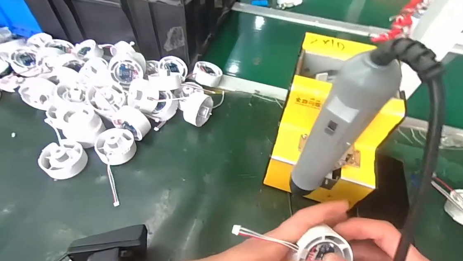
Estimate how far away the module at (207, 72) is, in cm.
48.7
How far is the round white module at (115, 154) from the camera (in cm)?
36.5
